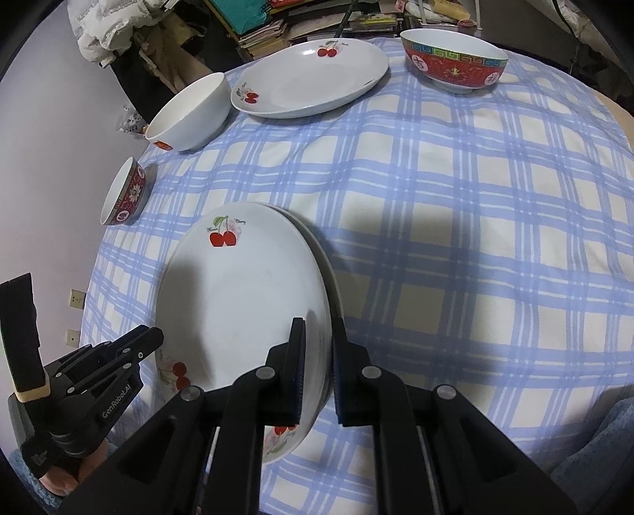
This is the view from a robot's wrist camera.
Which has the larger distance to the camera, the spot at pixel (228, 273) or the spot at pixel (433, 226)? the spot at pixel (228, 273)
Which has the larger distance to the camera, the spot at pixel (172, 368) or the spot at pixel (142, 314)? the spot at pixel (142, 314)
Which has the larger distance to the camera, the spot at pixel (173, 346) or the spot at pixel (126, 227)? the spot at pixel (126, 227)
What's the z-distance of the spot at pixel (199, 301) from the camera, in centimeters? about 18.5 cm
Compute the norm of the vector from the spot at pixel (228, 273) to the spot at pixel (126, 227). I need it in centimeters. about 28.4 cm
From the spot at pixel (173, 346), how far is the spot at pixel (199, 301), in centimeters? about 4.9 cm
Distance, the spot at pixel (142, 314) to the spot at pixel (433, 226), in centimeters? about 31.7 cm
